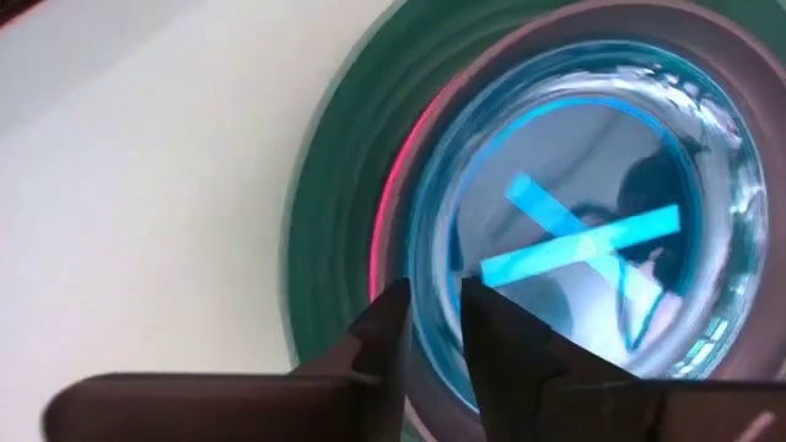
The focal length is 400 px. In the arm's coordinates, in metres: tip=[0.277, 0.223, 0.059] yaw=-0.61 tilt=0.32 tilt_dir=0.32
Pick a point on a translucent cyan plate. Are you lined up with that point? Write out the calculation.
Translucent cyan plate: at (591, 200)
Spot straight below the gripper: (392, 256)
Offset right in the image ≈ 0.082 m
Offset up in the image ≈ 0.024 m
Image right, in the arm's axes = (cos(yaw), sin(yaw)) = (cos(-0.61), sin(-0.61)) = (0.820, -0.573)
Image up, in the arm's axes = (-sin(yaw), cos(yaw)) = (0.573, 0.820)
Move = offset right · image right + offset up · image up = 0.082 · (0.820, -0.573) + 0.024 · (0.573, 0.820) = (0.081, -0.027) m
Goal = tip + move = (0.277, 0.223) + (0.081, -0.027) = (0.358, 0.196) m
Distance to move = √(0.081² + (-0.027)²) = 0.085 m
Lined up (within 0.02 m)? 0.085 ≥ 0.02, so no
